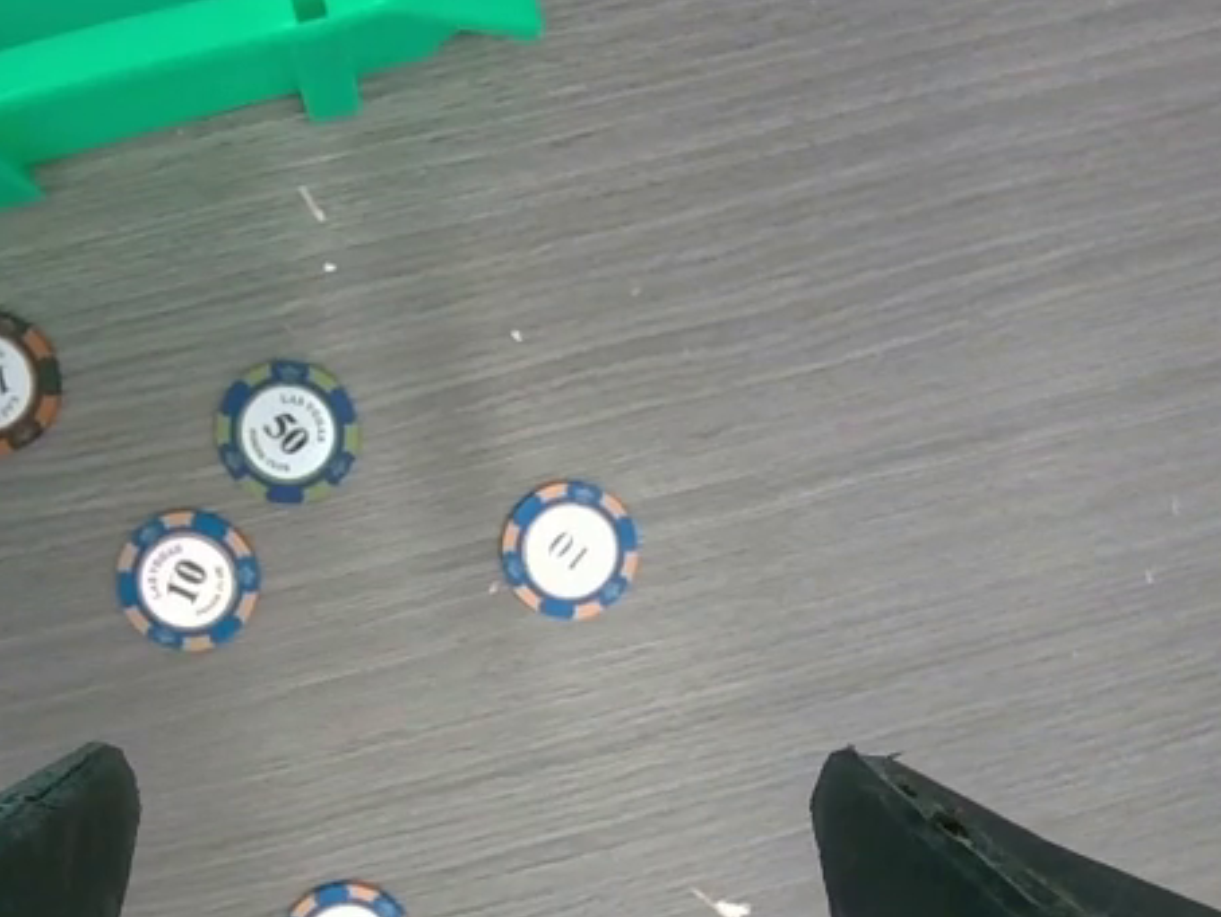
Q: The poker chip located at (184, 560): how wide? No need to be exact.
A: My estimate is 4cm.
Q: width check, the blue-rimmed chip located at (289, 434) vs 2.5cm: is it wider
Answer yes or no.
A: yes
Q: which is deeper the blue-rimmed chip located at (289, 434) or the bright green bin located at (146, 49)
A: It's the blue-rimmed chip.
